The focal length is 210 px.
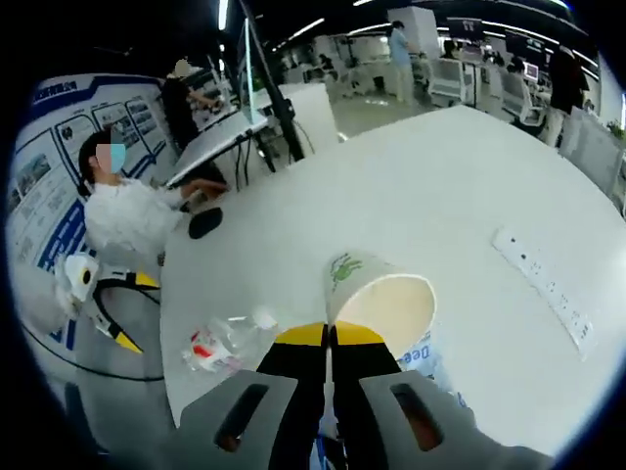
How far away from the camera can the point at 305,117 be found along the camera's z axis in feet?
5.61

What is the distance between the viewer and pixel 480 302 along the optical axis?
0.20m

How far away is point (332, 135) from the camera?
1.95m

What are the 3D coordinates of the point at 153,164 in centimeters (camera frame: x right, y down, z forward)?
(-279.9, -103.3, 238.4)

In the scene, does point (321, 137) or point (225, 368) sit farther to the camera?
point (321, 137)

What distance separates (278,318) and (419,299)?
19.7 centimetres

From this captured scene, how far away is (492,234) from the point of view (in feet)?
0.82

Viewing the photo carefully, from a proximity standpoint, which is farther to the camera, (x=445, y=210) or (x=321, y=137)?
(x=321, y=137)

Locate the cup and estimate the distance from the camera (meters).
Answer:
[380,299], 0.139 meters

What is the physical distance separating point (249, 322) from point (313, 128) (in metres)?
1.90

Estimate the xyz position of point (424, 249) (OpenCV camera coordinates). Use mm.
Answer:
(143, 30, 272)

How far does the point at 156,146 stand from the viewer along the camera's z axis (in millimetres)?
2624

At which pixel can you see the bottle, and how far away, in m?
(220, 343), 0.187 m

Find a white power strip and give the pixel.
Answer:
(544, 285)

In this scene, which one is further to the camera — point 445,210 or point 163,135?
point 163,135

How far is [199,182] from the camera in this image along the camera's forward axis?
882 millimetres

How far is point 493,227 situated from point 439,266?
13.3 centimetres

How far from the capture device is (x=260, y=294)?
0.28 metres

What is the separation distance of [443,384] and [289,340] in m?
0.19

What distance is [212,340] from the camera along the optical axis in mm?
188
